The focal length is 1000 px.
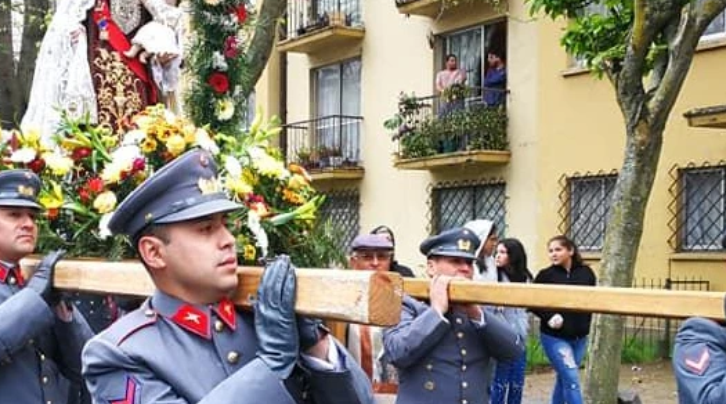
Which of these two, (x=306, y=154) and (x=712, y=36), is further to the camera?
(x=306, y=154)

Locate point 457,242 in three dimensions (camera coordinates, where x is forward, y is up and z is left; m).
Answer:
(4.74, -0.19, -0.43)

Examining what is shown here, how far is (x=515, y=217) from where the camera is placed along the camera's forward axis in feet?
55.1

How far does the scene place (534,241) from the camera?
16.4 metres

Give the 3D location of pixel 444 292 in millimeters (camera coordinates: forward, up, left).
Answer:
(3366, -299, -267)

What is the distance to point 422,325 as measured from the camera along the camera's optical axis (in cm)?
451

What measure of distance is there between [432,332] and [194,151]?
2098 mm

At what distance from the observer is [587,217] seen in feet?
51.3

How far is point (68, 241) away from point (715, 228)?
11.1 m

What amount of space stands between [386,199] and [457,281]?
1612 centimetres

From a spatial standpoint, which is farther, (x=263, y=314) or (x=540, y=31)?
(x=540, y=31)

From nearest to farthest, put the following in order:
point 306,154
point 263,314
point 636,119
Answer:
point 263,314 < point 636,119 < point 306,154

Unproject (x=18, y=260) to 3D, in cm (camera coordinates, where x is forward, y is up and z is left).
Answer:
(376, -23, 133)

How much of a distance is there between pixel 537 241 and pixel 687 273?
279cm

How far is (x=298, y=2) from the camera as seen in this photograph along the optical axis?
20951 mm

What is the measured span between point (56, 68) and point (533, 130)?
11310mm

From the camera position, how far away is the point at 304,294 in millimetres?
2289

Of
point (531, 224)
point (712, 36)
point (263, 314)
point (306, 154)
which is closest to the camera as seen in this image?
point (263, 314)

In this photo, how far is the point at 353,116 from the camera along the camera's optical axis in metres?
19.9

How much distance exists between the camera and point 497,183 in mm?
17100

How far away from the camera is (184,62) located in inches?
278

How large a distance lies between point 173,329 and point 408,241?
16.5 meters
